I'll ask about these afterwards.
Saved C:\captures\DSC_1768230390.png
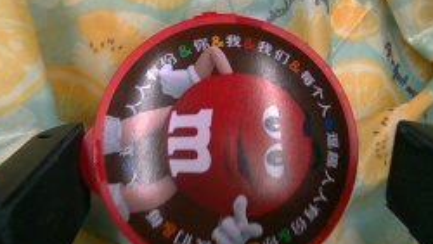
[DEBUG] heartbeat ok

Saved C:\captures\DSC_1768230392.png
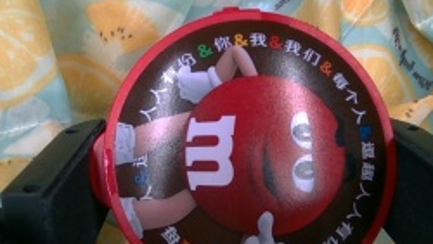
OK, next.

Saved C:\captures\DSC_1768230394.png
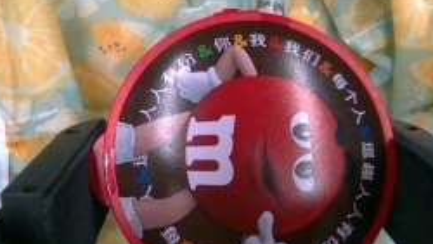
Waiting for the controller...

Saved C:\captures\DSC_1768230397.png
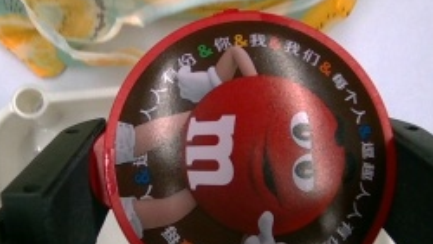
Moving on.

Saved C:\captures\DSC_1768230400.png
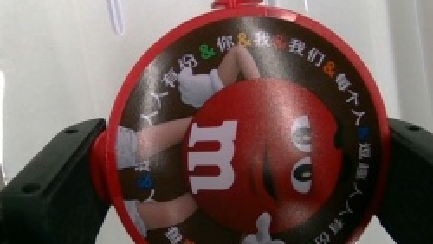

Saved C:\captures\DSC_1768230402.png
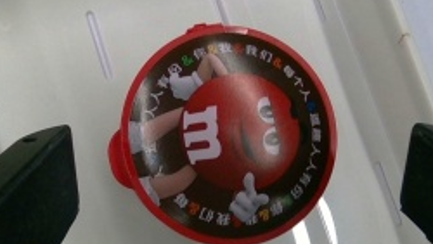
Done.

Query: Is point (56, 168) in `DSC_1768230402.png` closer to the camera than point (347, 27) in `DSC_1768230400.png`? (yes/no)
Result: yes
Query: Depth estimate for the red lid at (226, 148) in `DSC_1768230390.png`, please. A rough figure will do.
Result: about 73 millimeters
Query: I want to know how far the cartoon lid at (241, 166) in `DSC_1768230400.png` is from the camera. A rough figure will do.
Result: about 73 millimeters
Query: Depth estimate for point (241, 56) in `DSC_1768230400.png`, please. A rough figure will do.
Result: about 71 millimeters
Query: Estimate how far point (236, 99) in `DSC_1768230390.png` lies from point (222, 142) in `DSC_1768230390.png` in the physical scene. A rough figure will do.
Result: about 9 millimeters
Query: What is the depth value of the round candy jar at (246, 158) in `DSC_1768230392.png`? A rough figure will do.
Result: about 81 millimeters
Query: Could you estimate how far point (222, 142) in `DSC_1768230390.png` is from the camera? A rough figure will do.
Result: about 74 millimeters
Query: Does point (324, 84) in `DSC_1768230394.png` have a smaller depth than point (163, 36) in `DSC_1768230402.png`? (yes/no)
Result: yes
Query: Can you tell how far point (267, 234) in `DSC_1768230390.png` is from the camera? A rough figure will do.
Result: about 87 millimeters
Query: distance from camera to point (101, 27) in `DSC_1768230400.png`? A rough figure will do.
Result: about 148 millimeters
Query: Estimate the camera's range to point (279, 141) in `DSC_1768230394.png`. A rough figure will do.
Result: about 83 millimeters
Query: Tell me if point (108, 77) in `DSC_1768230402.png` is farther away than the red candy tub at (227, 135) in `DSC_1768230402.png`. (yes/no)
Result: yes
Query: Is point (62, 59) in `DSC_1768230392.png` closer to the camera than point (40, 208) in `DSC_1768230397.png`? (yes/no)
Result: no
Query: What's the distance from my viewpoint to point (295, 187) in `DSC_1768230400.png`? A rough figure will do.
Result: about 75 millimeters
